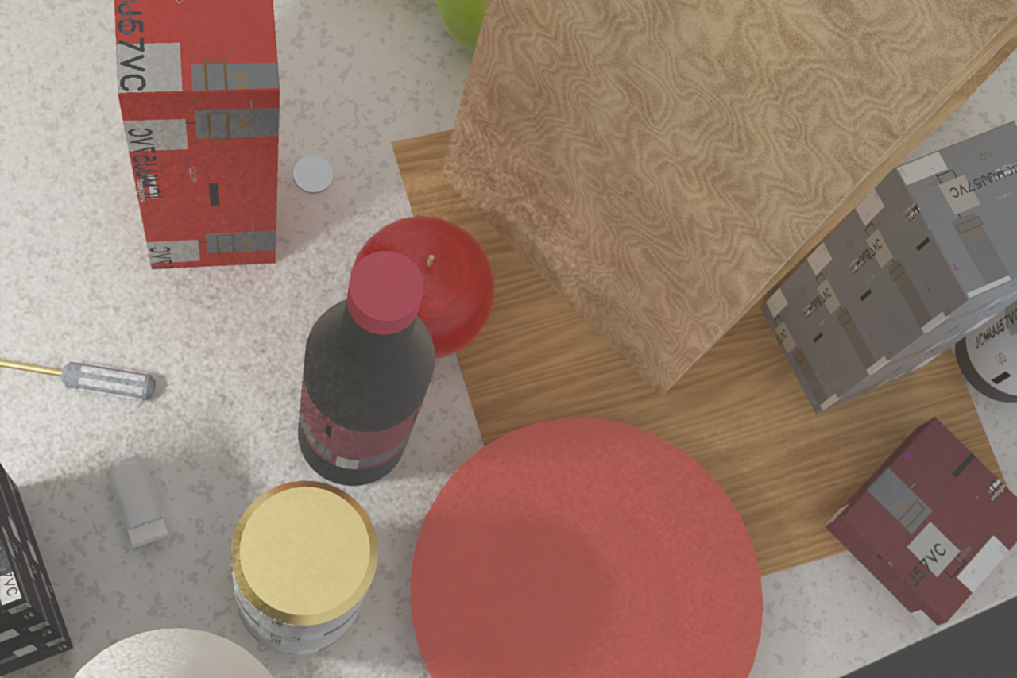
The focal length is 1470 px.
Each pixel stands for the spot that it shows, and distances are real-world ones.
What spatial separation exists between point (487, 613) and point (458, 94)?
31.1 cm

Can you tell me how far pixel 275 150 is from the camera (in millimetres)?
691

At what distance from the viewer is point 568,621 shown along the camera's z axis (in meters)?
0.785

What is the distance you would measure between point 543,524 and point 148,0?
34.5 centimetres

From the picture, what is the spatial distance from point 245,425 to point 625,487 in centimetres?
21.1

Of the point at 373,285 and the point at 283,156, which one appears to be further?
the point at 283,156

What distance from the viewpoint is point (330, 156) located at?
85.5cm

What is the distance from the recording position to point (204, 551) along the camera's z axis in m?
0.772

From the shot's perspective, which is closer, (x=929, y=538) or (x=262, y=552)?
(x=262, y=552)

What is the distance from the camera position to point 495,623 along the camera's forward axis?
0.779m

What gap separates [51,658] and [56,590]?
0.113 feet

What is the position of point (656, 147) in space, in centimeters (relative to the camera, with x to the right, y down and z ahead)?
(6.6, -8.6, 65.7)

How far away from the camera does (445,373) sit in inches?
32.45

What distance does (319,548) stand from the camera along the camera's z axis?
660 mm

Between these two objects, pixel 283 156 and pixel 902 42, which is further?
pixel 283 156

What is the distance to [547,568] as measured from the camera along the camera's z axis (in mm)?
793

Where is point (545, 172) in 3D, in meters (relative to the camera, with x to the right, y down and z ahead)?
(0.019, -0.086, 0.757)
